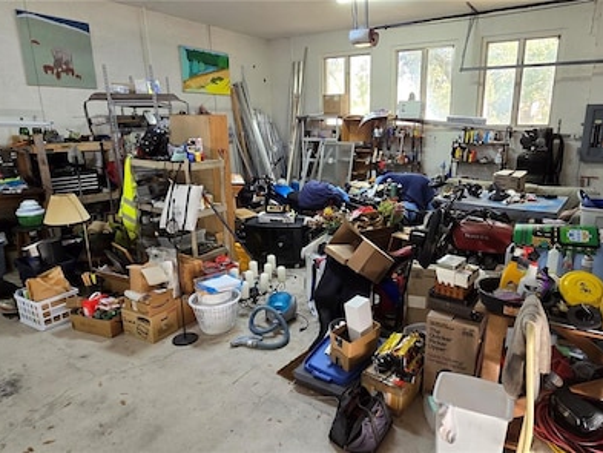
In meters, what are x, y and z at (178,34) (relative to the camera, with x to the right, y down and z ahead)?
(-1.92, -3.07, 6.58)

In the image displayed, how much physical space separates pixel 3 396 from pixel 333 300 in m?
1.95

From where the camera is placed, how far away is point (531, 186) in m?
4.78

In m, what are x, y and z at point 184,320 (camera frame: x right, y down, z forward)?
(-0.86, 0.71, 3.10)

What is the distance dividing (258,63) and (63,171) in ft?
14.8

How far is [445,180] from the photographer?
5.38 metres

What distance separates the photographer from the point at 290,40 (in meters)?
7.87

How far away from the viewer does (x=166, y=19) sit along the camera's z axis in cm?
639

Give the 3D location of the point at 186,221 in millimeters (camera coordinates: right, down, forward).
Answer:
(-904, -37, 3309)

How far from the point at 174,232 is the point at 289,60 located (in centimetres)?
577

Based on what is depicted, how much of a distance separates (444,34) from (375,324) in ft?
17.7

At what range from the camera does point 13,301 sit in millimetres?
3494

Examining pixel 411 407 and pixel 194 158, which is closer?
pixel 411 407

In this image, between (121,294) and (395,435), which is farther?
(121,294)

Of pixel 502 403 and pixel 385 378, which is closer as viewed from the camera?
pixel 502 403

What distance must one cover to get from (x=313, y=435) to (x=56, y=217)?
266cm

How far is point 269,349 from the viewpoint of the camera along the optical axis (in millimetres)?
2706

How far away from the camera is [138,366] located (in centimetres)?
263

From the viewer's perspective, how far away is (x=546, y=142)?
5.01 meters

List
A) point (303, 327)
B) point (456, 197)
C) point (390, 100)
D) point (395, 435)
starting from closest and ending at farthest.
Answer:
point (395, 435) → point (303, 327) → point (456, 197) → point (390, 100)

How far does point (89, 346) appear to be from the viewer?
2.92 metres

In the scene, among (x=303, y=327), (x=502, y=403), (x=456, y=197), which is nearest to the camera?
(x=502, y=403)

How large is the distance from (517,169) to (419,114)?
1794 millimetres
